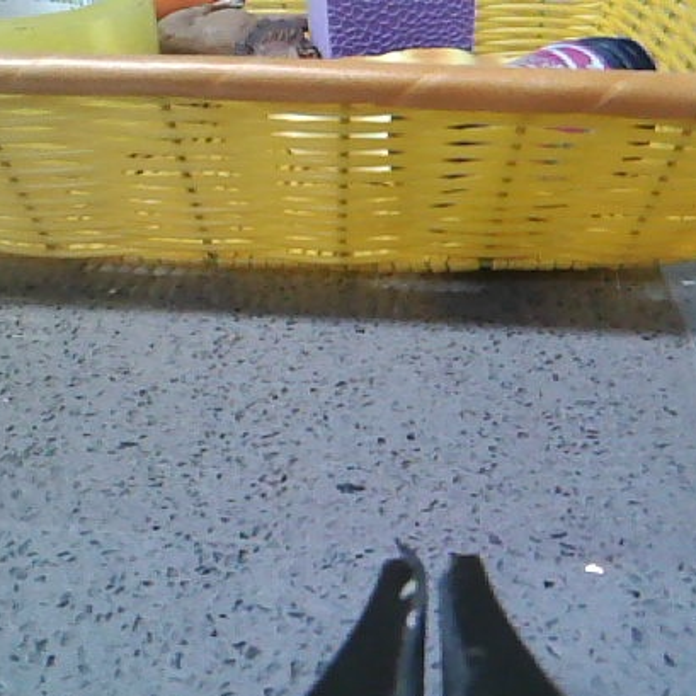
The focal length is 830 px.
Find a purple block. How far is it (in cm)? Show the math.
Pixel: (346, 26)
Endpoints: (310, 28), (473, 28)
Span in pixels = 473 - 310 = 163 px
True span ≈ 6.7 cm
Distance from the camera = focal length · true span / span in pixels = 830 · 6.7 / 163 = 34.1 cm
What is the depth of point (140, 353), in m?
0.230
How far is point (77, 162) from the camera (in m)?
0.213
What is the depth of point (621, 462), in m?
0.204
